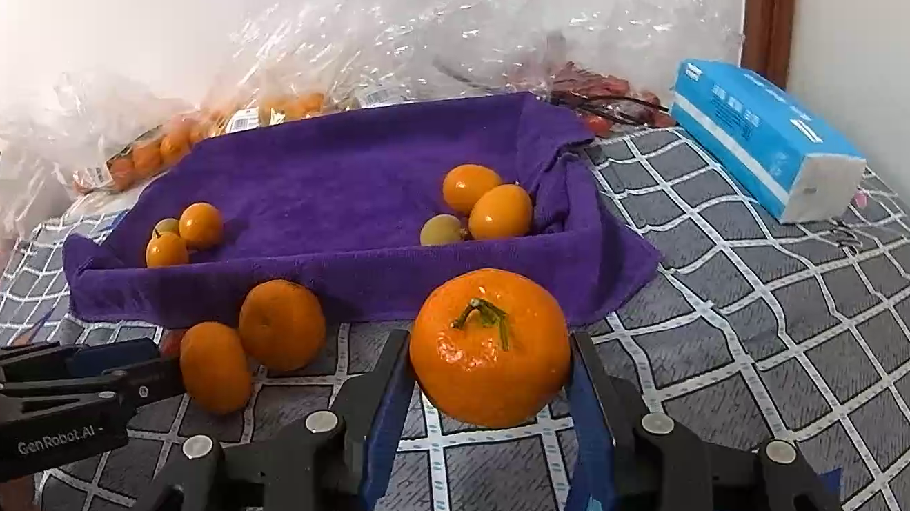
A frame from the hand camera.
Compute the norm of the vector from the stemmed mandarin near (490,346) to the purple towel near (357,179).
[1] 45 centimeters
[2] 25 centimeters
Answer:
2
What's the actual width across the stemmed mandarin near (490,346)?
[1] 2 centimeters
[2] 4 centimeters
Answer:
2
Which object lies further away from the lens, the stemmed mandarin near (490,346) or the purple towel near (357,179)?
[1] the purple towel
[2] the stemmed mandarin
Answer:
1
